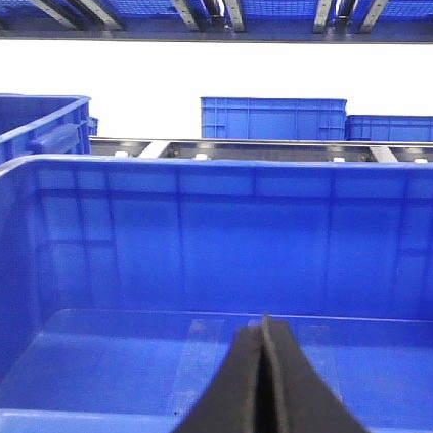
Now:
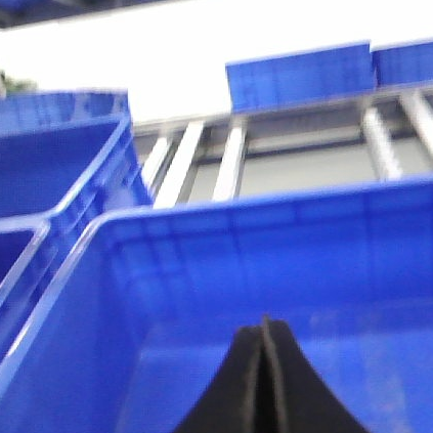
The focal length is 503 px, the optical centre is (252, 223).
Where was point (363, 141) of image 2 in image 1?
hidden
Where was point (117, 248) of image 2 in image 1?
[38, 197]
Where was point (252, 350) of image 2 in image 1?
on the gripper
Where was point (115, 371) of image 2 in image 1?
[1, 337]
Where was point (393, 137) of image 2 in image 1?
hidden
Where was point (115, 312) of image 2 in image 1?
[18, 269]
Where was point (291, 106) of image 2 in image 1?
[262, 139]
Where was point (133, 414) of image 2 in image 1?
[13, 394]
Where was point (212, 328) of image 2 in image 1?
[134, 316]
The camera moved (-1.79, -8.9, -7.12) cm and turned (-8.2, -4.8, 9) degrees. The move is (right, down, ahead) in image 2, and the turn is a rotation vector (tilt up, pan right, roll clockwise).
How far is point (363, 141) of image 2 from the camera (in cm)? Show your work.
Match in image 1: hidden, so can't triangulate
Depth: about 112.7 cm
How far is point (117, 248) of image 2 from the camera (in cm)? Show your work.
Match in image 1: (38, 197)
Lens distortion: small
Corrected for the turn = (38, 197) rotated by (8.2, 4.8, -9) degrees = (77, 156)
Parallax in y = 156 - 248 = -92 px
Pixels from centre = 156 - 223 = -67 px
Depth = (focal length * move down - pixels from centre * move ahead) / parallax = (503 * (-8.9) - (-67) * (-7.12)) / (-92) = (-4476.7 - 477.04) / (-92) = -4953.74 / (-92) = 53.8 cm
